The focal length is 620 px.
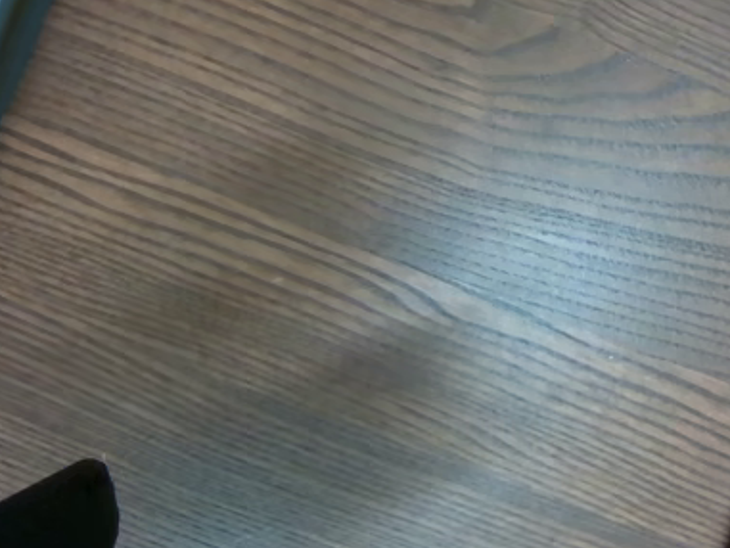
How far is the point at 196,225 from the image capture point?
0.878 ft

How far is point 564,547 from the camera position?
26.0 centimetres

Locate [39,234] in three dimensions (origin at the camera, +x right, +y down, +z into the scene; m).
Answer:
(-0.132, -0.016, 0.270)

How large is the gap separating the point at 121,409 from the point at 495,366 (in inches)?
6.16

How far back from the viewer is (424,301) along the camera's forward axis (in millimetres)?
263

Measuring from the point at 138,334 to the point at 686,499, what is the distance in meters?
0.24

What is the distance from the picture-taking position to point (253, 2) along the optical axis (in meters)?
0.27

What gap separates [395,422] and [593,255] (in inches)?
4.37

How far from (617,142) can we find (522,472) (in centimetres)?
14.9

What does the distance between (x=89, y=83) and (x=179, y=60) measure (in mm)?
38

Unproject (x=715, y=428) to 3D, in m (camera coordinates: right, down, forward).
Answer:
(0.154, 0.068, 0.258)

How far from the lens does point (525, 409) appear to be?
0.26 m

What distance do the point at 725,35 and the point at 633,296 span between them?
12.4 centimetres

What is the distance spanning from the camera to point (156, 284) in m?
0.27

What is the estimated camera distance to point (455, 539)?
26.2 centimetres

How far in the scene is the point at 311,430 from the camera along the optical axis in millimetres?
265

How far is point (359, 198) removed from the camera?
10.43 inches

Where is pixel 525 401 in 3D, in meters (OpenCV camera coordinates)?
(0.069, 0.055, 0.261)
